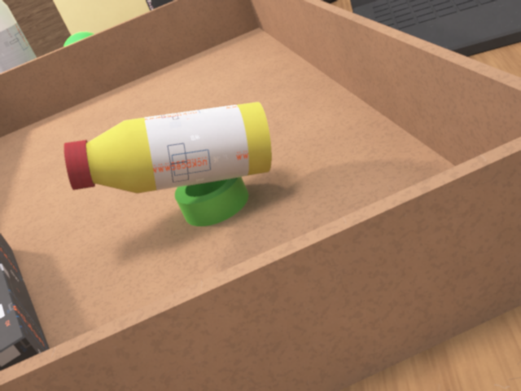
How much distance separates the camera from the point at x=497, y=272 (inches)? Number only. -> 9.1
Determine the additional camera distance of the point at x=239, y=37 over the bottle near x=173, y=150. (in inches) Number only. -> 16.1
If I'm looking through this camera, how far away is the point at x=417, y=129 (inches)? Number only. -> 14.7
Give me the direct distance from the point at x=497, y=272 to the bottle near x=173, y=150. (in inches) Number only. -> 7.7
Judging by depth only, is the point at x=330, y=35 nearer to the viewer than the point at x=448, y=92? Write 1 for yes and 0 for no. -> 0
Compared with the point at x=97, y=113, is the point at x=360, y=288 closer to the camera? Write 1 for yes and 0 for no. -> 1
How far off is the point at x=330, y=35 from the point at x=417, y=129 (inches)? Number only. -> 5.5
